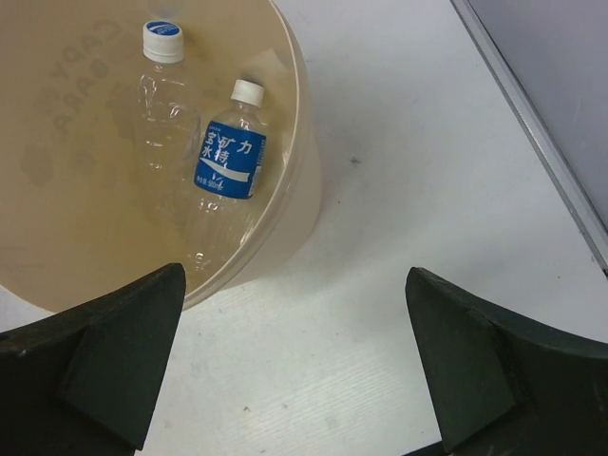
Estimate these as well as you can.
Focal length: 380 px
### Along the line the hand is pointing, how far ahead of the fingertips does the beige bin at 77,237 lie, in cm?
10.8 cm

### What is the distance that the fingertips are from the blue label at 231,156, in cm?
23.8 cm

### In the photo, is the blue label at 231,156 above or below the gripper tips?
Above

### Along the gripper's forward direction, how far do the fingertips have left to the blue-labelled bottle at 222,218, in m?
0.191 m

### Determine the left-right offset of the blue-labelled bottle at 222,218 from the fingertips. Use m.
Left by 0.084 m

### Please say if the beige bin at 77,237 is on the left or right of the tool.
Left

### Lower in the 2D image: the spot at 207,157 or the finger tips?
The finger tips

